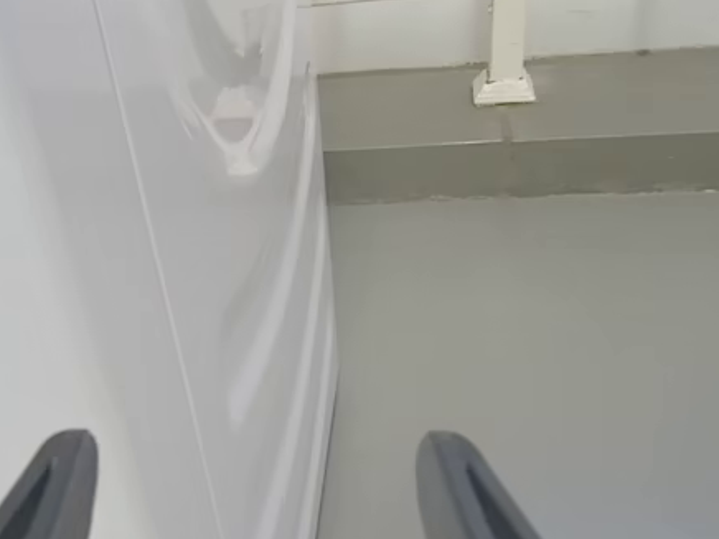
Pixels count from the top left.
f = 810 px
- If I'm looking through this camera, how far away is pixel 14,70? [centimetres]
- Around 15.0 cm.
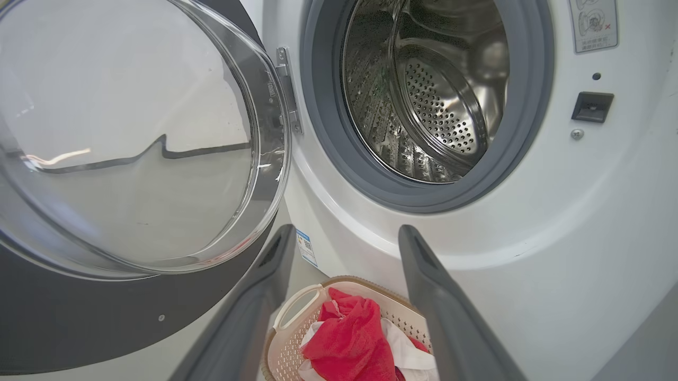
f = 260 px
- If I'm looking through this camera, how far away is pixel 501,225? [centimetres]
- Around 27.6 cm.
